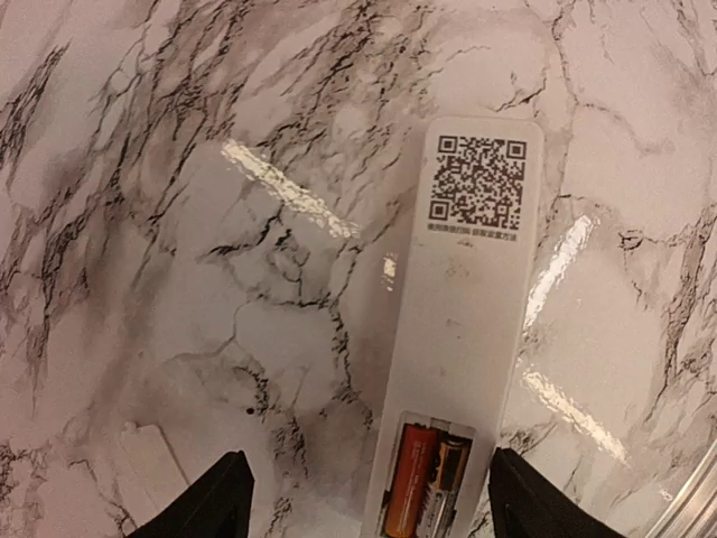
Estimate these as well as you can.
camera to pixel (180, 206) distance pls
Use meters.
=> Around 0.121 m
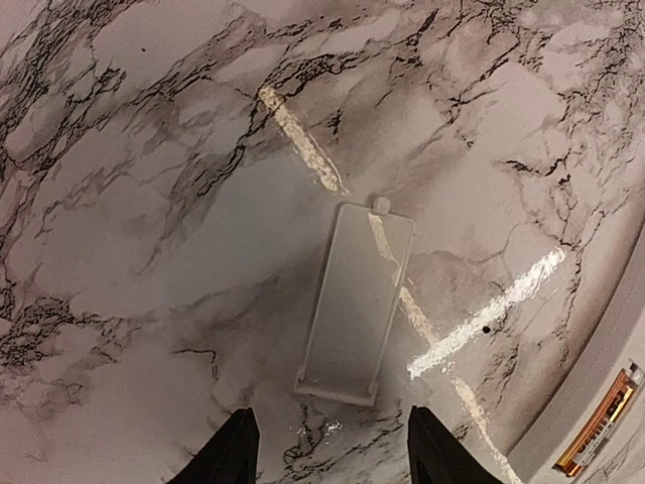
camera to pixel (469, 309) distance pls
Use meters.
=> Around 0.105 m
